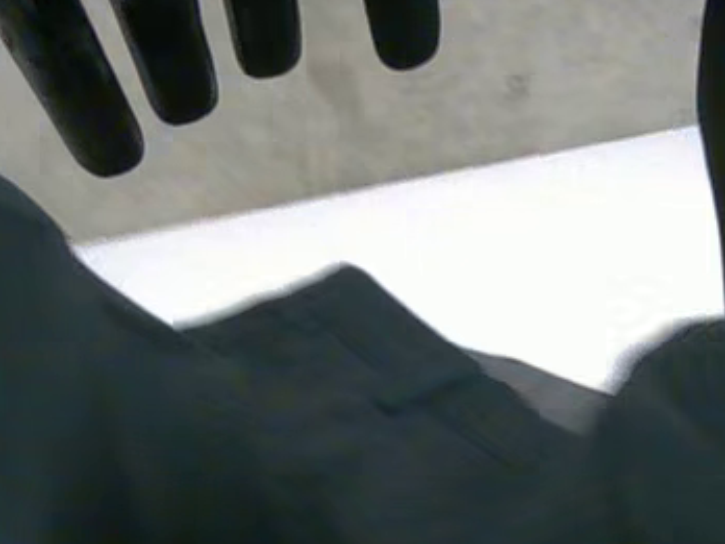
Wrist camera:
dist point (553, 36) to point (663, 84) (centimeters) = 14.0
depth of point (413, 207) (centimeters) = 72.3
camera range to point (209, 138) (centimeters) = 73.8
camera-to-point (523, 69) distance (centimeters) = 79.3
